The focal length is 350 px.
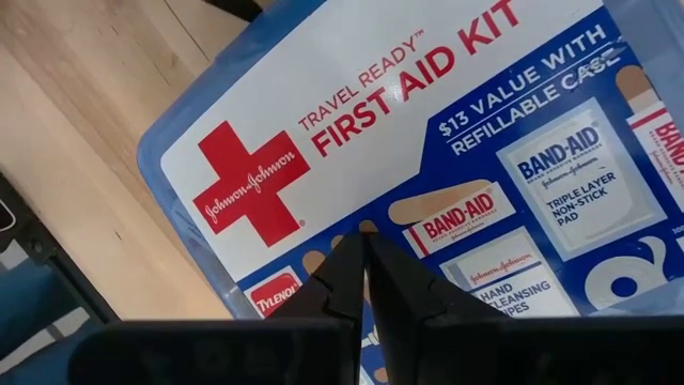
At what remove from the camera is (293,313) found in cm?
5.8

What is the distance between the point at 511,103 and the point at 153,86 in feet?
0.485

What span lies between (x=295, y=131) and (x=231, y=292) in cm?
6.1

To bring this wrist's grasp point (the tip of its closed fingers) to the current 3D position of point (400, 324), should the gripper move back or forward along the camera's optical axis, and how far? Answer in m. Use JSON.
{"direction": "back", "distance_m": 0.037}

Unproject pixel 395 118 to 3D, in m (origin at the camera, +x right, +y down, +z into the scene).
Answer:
(0.015, -0.020, 0.093)

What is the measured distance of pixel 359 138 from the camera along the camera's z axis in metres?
0.097

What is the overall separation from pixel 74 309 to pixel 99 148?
0.109 metres

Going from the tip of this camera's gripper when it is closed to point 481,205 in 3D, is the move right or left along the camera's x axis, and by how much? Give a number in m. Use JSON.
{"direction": "right", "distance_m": 0.027}

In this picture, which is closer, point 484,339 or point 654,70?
point 484,339

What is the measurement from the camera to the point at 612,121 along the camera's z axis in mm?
81

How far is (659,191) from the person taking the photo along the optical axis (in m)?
0.085

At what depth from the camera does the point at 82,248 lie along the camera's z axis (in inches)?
7.66

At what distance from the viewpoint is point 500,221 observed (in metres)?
0.093

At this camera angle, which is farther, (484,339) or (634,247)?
(634,247)

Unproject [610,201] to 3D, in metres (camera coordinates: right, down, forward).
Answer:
(0.069, 0.002, 0.087)

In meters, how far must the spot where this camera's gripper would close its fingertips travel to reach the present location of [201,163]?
0.063

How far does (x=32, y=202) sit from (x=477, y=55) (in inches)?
9.44

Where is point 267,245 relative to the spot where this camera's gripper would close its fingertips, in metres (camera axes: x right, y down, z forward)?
(-0.034, -0.002, 0.003)

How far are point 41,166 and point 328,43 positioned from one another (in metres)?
0.187

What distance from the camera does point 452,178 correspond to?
3.67 inches

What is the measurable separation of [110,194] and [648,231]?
0.219 metres

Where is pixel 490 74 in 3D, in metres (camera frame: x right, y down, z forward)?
(0.037, -0.029, 0.085)

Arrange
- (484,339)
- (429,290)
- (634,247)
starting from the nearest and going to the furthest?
1. (484,339)
2. (429,290)
3. (634,247)

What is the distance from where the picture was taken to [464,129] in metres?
0.089

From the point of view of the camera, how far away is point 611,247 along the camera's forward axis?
0.090 meters

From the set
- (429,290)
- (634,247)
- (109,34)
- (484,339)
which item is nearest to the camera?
(484,339)

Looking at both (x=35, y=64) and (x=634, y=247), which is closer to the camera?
(x=634, y=247)
